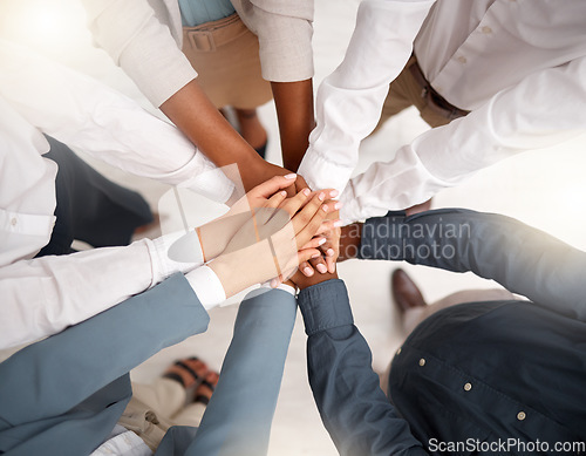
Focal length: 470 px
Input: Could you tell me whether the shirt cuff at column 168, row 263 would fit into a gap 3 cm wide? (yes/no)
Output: no
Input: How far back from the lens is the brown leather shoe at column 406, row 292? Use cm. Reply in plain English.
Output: It's 103.0 cm away.
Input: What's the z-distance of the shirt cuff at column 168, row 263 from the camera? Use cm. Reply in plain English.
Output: Maybe 58.1 cm.
